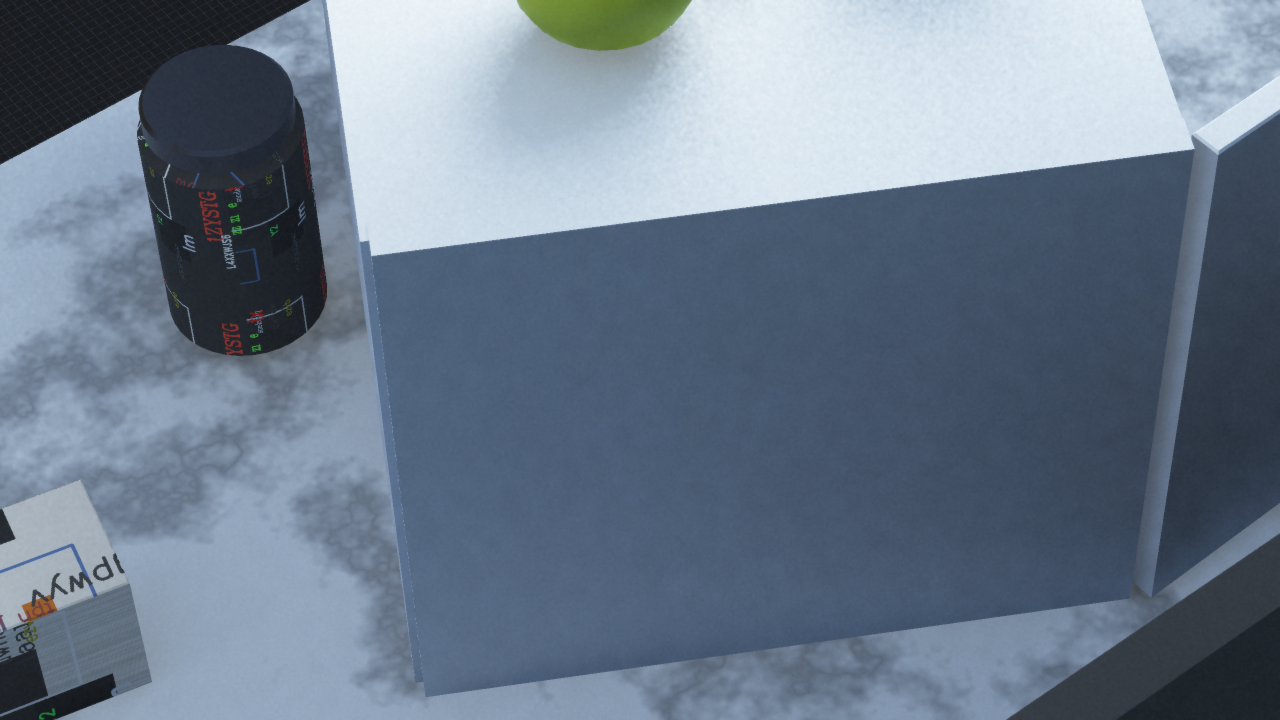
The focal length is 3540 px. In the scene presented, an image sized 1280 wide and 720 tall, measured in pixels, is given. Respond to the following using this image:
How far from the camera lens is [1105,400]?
1451 mm

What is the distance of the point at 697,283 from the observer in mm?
1355

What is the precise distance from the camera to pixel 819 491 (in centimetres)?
146.8

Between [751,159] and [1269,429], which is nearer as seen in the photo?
[751,159]

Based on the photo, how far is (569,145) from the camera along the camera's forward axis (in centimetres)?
134.9

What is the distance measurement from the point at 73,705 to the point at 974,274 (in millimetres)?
446

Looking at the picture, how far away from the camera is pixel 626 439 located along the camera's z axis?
4.665 ft

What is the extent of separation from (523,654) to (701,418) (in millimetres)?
166

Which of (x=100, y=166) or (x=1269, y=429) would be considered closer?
(x=1269, y=429)

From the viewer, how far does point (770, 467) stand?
145.0cm

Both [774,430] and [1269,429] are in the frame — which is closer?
[774,430]

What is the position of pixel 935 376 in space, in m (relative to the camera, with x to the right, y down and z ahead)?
(0.119, 0.007, 1.421)

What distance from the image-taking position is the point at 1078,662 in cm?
154.2

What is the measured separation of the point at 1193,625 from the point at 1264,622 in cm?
2.2

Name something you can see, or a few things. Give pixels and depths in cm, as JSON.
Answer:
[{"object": "jar", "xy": [232, 199], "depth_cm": 157.3}]

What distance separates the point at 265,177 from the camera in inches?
61.88

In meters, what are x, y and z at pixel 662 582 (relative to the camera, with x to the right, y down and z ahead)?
(0.010, 0.094, 1.500)

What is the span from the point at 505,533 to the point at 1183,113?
47.7cm
